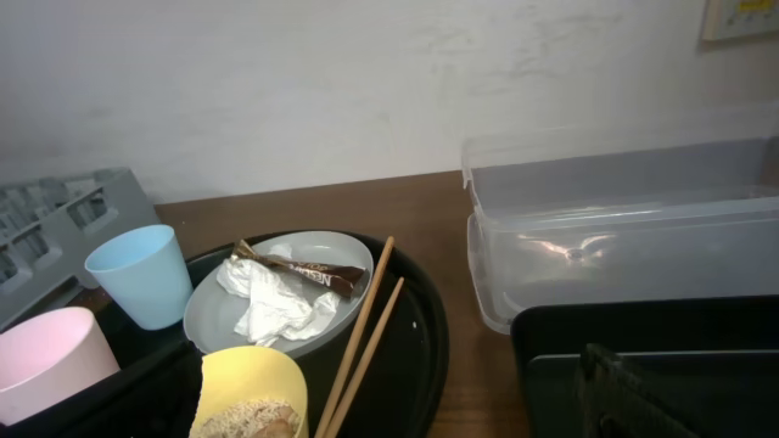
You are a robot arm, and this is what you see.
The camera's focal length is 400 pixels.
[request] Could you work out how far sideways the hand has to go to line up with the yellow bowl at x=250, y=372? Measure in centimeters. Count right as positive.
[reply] -9.8
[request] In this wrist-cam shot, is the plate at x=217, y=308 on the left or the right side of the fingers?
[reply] left
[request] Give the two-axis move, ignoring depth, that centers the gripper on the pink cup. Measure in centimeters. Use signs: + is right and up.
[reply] [-20.5, -12.1]
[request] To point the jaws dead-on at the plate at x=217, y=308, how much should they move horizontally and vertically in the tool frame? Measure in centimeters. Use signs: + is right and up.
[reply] [-17.4, -17.9]
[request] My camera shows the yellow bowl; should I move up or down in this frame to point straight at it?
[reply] down
